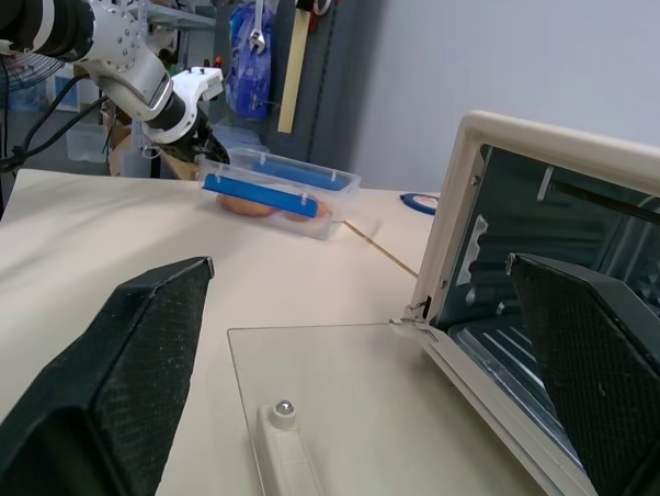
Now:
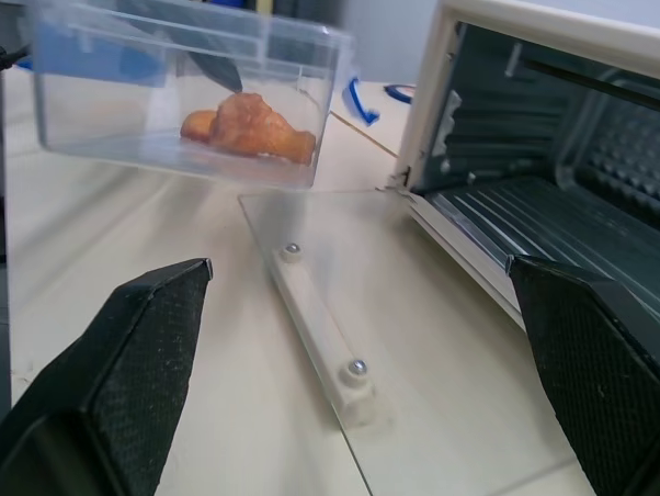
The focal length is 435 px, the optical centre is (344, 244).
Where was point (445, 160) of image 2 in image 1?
[471, 290]
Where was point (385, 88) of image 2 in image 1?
[401, 197]
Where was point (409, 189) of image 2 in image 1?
[429, 321]
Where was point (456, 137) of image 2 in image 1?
[483, 265]
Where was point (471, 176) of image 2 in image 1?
[501, 306]
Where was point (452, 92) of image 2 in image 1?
[478, 217]
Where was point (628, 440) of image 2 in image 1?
on the gripper
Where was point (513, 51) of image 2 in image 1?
[545, 174]
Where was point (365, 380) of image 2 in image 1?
out of view
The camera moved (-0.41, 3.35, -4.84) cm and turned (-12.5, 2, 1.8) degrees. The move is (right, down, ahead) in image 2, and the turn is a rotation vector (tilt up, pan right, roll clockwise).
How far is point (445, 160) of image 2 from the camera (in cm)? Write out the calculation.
Same point in image 1: (471, 290)
Lens distortion: small
Corrected for the turn = (471, 290) rotated by (12.5, -2, -1.8) degrees = (455, 191)
Shift in y = 191 − 160 = 31 px
Pixels from centre = 191 − 244 = -53 px
Depth = (focal length × move down − pixels from centre × move ahead) / shift = (435 × 3.35 − (-53) × (-4.84)) / 31 = (1457.25 − 256.52) / 31 = 1200.73 / 31 = 38.7 cm
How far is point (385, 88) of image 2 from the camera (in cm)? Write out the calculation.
Same point in image 1: (401, 197)
Lens distortion: small
Corrected for the turn = (401, 197) rotated by (12.5, -2, -1.8) degrees = (385, 96)
Shift in y = 96 − 88 = 8 px, too small to triangulate
Depth by eye ≈ 83.4 cm
